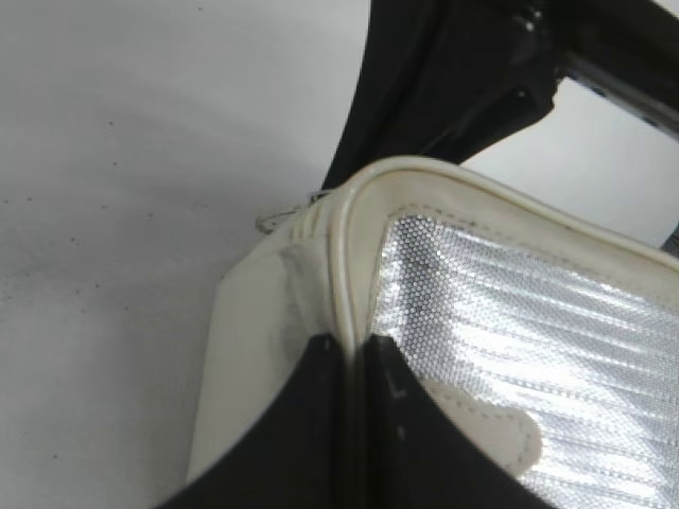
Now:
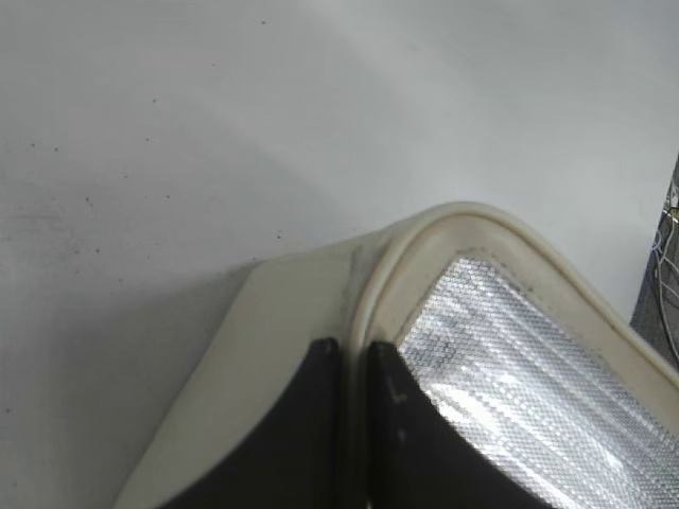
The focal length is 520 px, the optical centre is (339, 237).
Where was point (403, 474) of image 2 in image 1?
on the gripper
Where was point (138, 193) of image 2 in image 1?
[103, 228]
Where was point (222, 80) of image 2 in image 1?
[153, 85]
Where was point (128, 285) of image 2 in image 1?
[122, 320]
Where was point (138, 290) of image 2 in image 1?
[133, 322]
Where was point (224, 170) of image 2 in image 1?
[183, 177]
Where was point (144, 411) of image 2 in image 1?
[174, 435]
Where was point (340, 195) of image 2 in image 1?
[311, 166]
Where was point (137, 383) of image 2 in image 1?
[159, 410]
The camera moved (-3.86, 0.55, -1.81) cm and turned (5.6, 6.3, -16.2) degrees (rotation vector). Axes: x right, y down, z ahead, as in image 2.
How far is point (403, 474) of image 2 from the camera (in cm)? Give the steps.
In image 1: it moves with the camera, so can't triangulate
Depth ≈ 7.0 cm
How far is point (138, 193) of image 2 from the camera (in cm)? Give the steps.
In image 1: (103, 228)
Lens distortion: small
Corrected for the turn = (103, 228) rotated by (-5.6, -6.3, 16.2) degrees = (37, 202)
Disparity in x = 37 − 138 = -101 px
Pixels from centre = 37 − 339 = -302 px
Depth = (focal length × move right − pixels from centre × move ahead) / disparity = (520 × (-3.86) − (-302) × (-1.81)) / (-101) = (-2007.2 − 546.62) / (-101) = -2553.82 / (-101) = 25.3 cm
